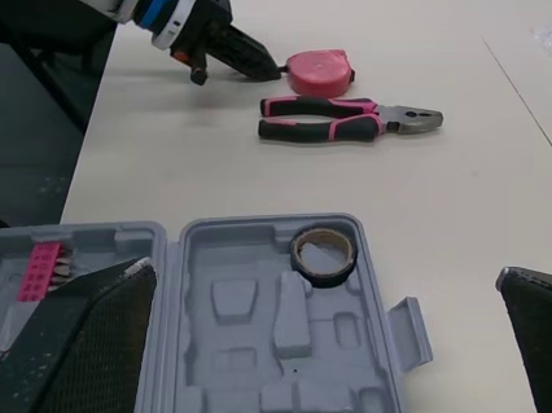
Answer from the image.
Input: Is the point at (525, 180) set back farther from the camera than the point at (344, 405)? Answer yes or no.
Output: Yes
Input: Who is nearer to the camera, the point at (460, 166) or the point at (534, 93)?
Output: The point at (460, 166)
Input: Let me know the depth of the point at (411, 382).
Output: 0.271 m
